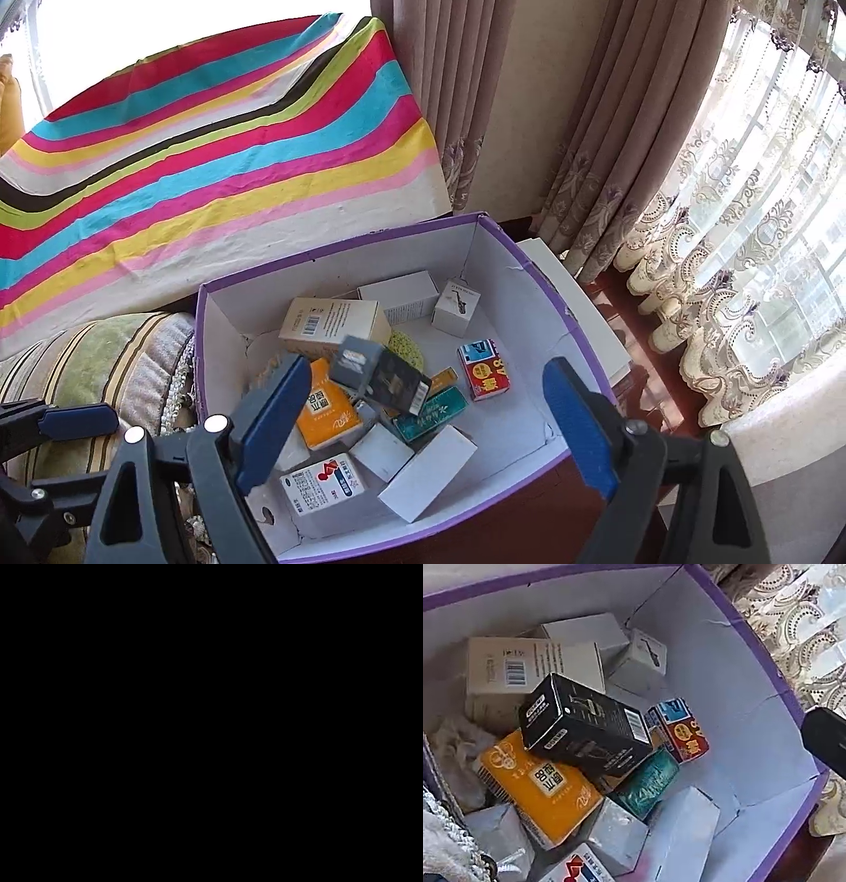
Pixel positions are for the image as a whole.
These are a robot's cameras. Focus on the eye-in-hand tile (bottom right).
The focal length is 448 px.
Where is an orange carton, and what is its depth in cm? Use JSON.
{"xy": [544, 791], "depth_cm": 27.3}
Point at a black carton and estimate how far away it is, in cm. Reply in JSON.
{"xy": [585, 726], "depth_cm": 26.7}
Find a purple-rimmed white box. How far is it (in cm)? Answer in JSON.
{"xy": [770, 686], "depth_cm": 38.3}
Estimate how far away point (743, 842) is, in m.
0.349
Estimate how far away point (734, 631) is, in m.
0.382
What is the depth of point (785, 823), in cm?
32.6
